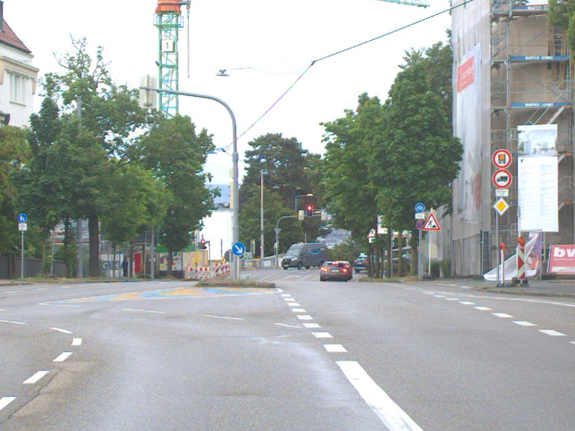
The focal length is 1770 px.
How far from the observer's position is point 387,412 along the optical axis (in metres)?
14.9

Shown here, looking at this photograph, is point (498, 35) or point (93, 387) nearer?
point (93, 387)

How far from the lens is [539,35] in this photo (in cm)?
7761

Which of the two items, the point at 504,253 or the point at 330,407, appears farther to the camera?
the point at 504,253

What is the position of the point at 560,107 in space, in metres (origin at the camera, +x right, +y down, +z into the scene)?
(11.78, -4.62, 76.86)

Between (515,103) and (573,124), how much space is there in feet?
27.9

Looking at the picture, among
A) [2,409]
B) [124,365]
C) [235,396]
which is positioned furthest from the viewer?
[124,365]

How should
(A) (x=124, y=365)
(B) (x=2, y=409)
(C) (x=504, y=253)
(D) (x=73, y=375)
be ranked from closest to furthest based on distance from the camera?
(B) (x=2, y=409) → (D) (x=73, y=375) → (A) (x=124, y=365) → (C) (x=504, y=253)

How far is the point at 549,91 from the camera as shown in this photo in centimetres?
7720

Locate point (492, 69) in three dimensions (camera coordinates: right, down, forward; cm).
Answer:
(910, -644, 7895)

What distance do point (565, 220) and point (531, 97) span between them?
812cm

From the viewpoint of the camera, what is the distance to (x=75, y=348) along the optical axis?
22.4m

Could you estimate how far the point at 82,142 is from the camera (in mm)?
77981

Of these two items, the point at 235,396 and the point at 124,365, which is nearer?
the point at 235,396

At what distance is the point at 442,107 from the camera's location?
249ft

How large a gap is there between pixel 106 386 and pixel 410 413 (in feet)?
11.9

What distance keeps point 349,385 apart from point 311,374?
56.5 inches

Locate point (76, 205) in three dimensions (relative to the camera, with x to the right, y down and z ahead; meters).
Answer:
(-9.29, -0.46, 77.87)

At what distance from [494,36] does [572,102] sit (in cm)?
622

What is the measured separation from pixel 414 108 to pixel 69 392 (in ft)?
200

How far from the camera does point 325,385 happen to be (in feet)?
57.1

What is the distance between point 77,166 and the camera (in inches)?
3078

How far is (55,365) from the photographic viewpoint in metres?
19.8
